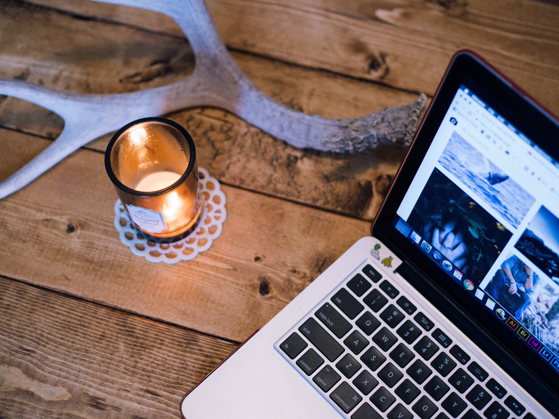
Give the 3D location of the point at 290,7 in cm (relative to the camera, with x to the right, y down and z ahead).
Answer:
(2, -37, 77)

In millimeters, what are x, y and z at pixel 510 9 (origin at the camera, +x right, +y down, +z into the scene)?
(427, -370, 771)

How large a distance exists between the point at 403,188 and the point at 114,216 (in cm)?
41

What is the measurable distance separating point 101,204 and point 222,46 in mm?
302

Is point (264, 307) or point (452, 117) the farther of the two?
point (264, 307)

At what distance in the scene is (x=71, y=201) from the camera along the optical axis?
0.63 meters

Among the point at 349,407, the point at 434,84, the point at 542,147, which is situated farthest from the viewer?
the point at 434,84

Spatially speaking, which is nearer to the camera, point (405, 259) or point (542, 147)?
point (542, 147)

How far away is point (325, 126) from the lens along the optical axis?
2.07 feet

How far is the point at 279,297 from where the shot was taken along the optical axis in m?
0.58

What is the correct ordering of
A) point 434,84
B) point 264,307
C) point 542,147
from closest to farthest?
point 542,147, point 264,307, point 434,84

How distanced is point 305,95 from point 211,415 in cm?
50

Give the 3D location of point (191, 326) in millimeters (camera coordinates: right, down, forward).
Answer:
(-119, 157, 561)

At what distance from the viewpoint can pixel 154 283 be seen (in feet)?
1.91

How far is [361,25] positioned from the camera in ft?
2.51

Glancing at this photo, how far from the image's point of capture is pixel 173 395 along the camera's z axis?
52 centimetres

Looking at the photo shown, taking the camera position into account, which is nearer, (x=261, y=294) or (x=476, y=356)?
(x=476, y=356)

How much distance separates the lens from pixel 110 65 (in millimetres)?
715

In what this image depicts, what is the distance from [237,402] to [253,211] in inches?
10.5

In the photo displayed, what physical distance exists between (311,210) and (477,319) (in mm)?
267

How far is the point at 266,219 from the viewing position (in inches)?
24.7

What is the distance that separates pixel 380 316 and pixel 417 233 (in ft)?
0.36

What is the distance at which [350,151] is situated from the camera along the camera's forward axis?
0.62 m
